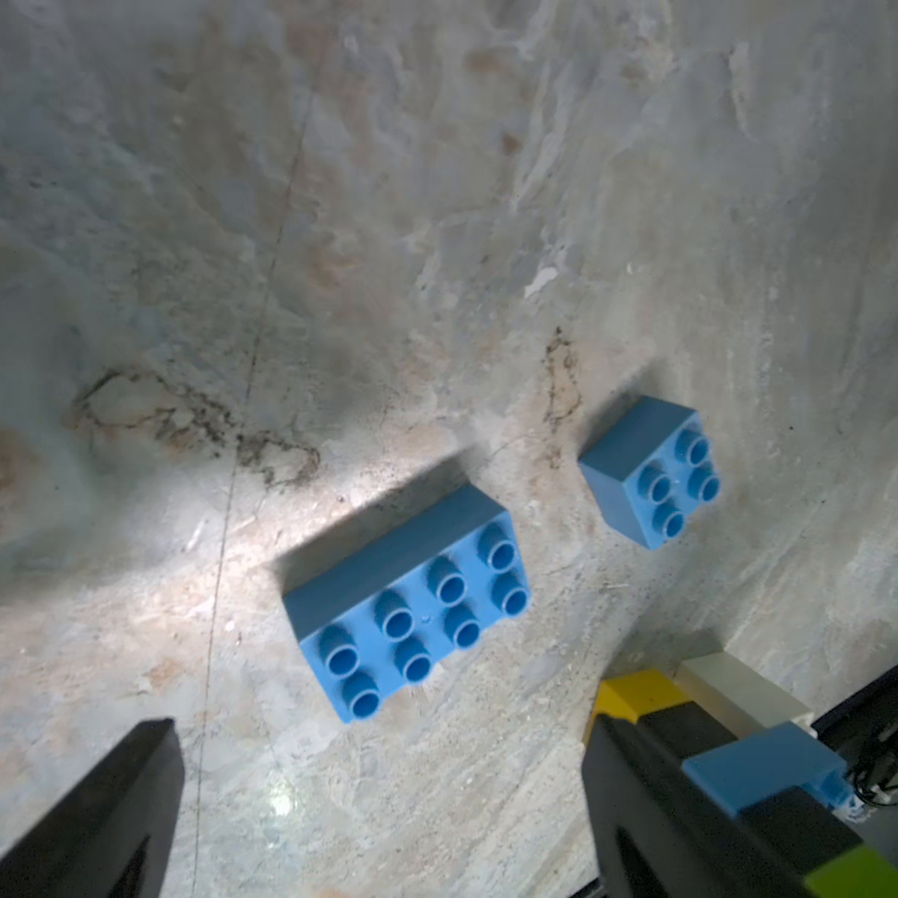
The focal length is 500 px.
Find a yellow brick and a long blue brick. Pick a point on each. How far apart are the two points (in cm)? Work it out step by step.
Yellow brick: pixel (635, 692), depth ≈ 20.3 cm
Long blue brick: pixel (408, 603), depth ≈ 13.1 cm
Offset across the image ≈ 10.9 cm
Depth offset = 20.3 - 13.1 = 7.2 cm
Straight-line distance = √(offset across the image² + depth offset²) = √(10.9² + 7.2²) = 13.1 cm
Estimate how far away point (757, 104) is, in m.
0.147
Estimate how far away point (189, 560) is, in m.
0.125
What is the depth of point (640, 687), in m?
0.205
